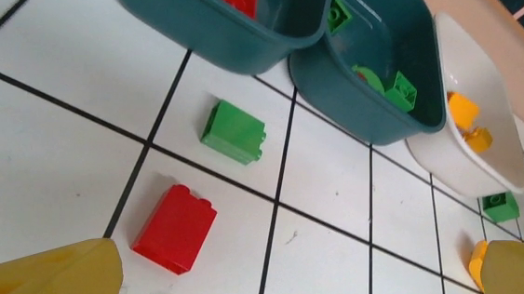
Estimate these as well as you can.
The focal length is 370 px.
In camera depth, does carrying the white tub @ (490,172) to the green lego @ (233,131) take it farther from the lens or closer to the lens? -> closer
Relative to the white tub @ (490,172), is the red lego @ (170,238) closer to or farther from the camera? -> closer
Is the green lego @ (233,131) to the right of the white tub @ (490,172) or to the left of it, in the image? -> left
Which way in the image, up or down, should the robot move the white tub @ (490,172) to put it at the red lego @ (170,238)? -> down
